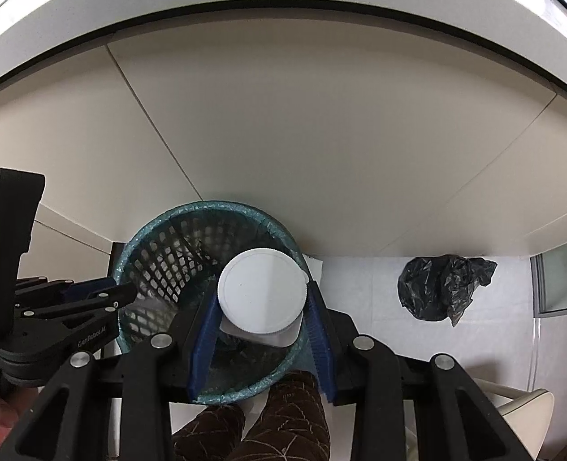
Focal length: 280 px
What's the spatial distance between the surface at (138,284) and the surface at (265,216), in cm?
22.5 cm
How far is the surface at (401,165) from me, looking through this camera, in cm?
29.2 cm
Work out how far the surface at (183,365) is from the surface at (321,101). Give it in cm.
20.9 cm
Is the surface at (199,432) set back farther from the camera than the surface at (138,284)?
yes
